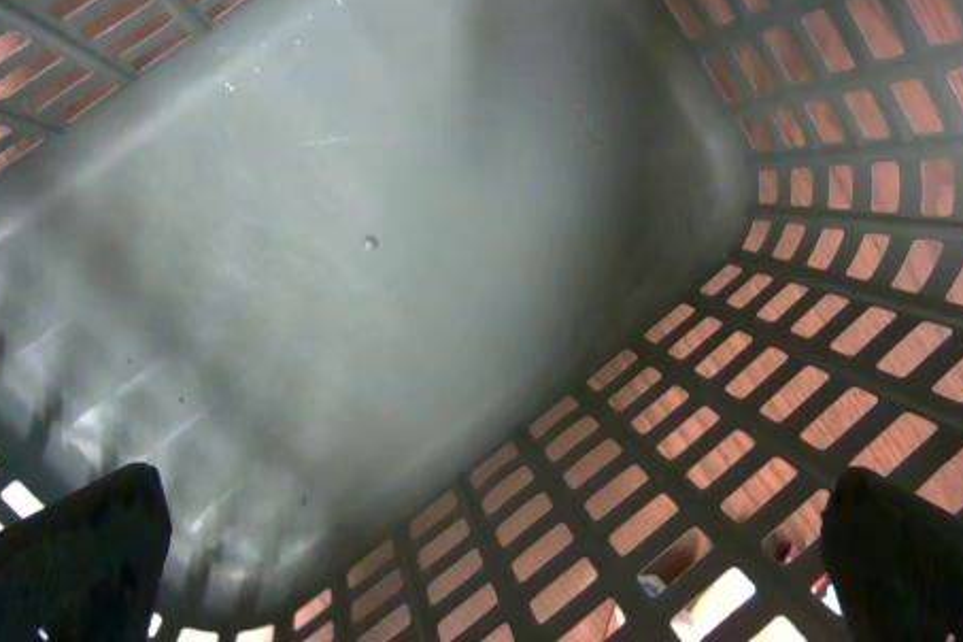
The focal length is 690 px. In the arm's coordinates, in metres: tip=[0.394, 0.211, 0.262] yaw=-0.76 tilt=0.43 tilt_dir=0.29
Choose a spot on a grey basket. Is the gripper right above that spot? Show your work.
Grey basket: pixel (917, 336)
Spot straight below the gripper: (378, 293)
Offset right in the image ≈ 0.167 m
Offset up in the image ≈ -0.001 m
Image right, in the arm's axes = (cos(yaw), sin(yaw)) = (cos(-0.76), sin(-0.76)) = (0.725, -0.689)
Image up, in the arm's axes = (-sin(yaw), cos(yaw)) = (0.689, 0.725)
Move = offset right × image right + offset up × image up = 0.167 × (0.725, -0.689) + (-0.001) × (0.689, 0.725) = (0.120, -0.116) m
Target = tip + move = (0.394, 0.211) + (0.120, -0.116) = (0.514, 0.095) m
Length of the move = √(0.120² + (-0.116)²) = 0.167 m
Lined up (within 0.02 m)? 0.167 ≥ 0.02, so no
